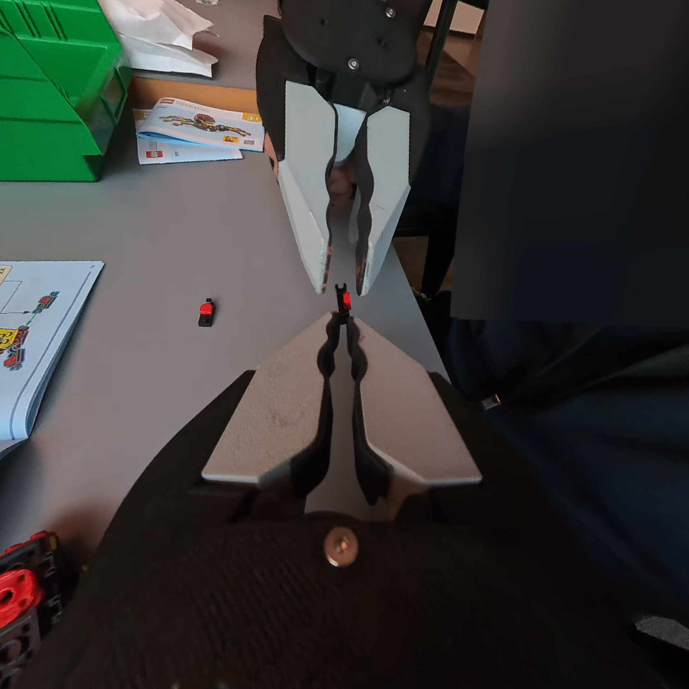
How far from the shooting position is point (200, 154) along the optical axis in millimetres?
320

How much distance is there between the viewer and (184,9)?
36.9cm

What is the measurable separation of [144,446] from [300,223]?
0.471ft

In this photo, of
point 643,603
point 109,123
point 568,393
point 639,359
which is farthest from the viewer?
point 109,123

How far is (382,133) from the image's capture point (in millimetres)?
151

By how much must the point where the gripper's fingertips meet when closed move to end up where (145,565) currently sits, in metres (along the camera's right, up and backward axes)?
(-0.035, -0.054, 0.102)

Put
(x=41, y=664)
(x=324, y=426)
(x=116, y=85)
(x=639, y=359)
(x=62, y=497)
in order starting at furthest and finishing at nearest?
(x=116, y=85), (x=639, y=359), (x=62, y=497), (x=324, y=426), (x=41, y=664)

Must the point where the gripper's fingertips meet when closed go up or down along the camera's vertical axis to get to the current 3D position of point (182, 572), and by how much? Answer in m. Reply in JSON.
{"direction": "down", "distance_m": 0.052}

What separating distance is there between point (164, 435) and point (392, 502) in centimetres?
14.2

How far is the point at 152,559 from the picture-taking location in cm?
5.1

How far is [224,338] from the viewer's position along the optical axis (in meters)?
0.200

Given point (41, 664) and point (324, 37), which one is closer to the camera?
point (41, 664)

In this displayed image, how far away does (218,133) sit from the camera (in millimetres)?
350

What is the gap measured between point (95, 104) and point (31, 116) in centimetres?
5.3

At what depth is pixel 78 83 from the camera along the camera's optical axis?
33.7cm

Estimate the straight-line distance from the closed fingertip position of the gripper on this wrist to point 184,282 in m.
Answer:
0.144

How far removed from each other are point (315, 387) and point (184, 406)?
0.120 m

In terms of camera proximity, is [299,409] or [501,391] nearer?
[299,409]

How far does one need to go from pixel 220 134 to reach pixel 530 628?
0.463 m

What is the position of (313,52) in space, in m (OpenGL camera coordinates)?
(-0.015, 0.142, -0.140)

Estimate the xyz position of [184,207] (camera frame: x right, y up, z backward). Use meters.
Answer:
(-0.150, 0.128, -0.270)

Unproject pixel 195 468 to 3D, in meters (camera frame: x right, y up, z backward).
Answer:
(-0.034, -0.028, -0.066)

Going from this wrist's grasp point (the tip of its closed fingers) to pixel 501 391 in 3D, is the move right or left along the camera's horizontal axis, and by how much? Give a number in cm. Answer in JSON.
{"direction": "right", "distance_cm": 12.3}

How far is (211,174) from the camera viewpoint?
306 mm

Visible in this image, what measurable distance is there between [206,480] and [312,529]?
0.092 ft

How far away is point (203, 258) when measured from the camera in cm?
23.8

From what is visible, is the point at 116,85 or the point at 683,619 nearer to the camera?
the point at 683,619
